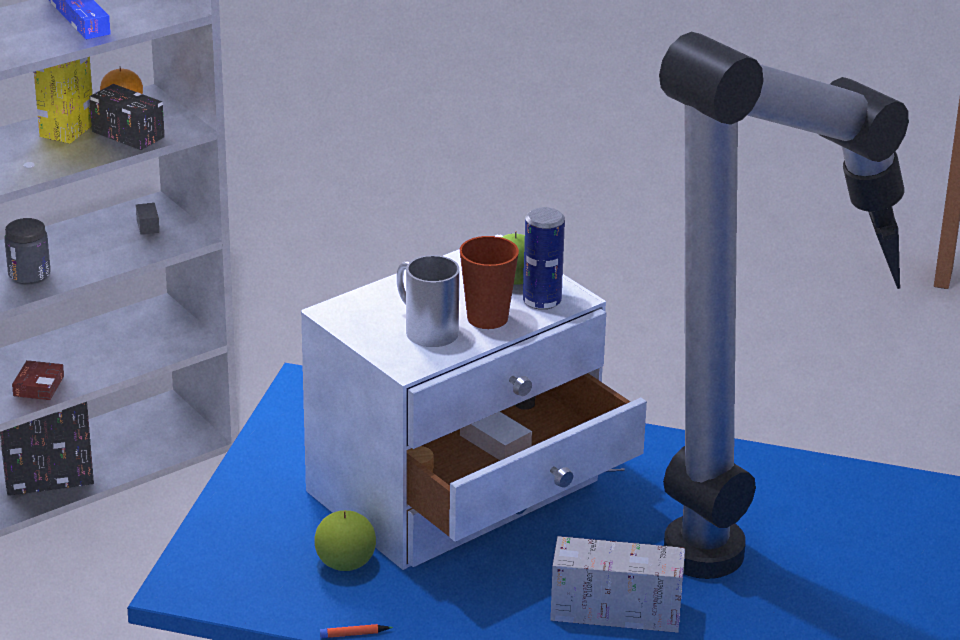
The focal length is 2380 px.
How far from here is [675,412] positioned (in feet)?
16.25

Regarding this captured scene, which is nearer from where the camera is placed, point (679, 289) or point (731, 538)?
point (731, 538)

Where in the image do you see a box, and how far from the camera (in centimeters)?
(617, 584), 308.9 centimeters

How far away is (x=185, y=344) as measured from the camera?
4.68 meters

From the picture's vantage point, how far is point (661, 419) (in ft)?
16.18

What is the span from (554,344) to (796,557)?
447 millimetres

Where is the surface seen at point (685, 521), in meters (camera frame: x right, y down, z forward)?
(0.278, 0.272, 3.215)

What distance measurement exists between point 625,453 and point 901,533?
0.41 metres

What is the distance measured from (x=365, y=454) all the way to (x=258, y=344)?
1.98 m

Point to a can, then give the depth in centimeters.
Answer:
[543, 258], 318.3 centimeters

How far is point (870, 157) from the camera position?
3.08 meters

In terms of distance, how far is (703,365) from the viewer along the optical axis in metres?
3.04

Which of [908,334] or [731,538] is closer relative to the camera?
[731,538]

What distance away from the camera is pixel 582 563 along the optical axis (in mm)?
3091

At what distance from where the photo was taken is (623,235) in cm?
557.8

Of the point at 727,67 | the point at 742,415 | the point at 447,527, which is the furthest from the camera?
the point at 742,415

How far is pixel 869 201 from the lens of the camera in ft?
10.37

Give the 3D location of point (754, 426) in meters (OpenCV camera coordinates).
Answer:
(0.567, 0.220, 4.915)

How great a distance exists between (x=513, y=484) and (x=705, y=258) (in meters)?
0.42
